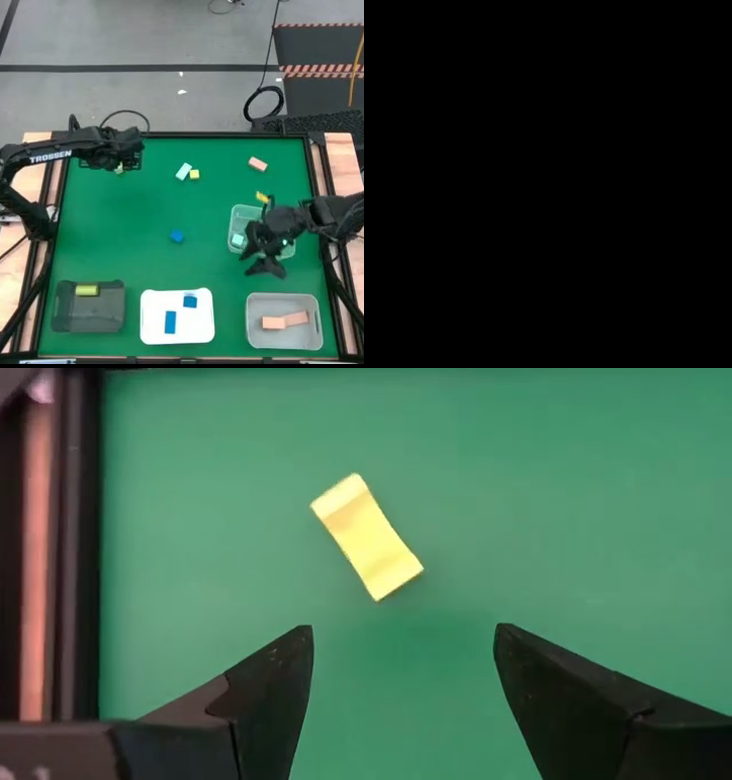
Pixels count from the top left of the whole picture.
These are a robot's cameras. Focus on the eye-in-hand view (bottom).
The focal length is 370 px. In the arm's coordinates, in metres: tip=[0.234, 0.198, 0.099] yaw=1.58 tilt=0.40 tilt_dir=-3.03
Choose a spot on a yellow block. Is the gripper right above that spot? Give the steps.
Yellow block: at (366, 538)
Where the gripper would land: (395, 620)
Offset right in the picture ≈ -0.016 m
Offset up in the picture ≈ 0.044 m
Picture right, in the arm's axes = (cos(yaw), sin(yaw)) = (cos(1.58), sin(1.58)) = (-0.009, 1.000)
Picture up, in the arm's axes = (-sin(yaw), cos(yaw)) = (-1.000, -0.009)
Move = offset right · picture right + offset up · picture up = -0.016 · (-0.009, 1.000) + 0.044 · (-1.000, -0.009) = (-0.044, -0.016) m
Target = tip + move = (0.234, 0.198) + (-0.044, -0.016) = (0.190, 0.182) m
Distance to move = √((-0.044)² + (-0.016)²) = 0.047 m
Lined up (within 0.02 m)? 0.047 ≥ 0.02, so no
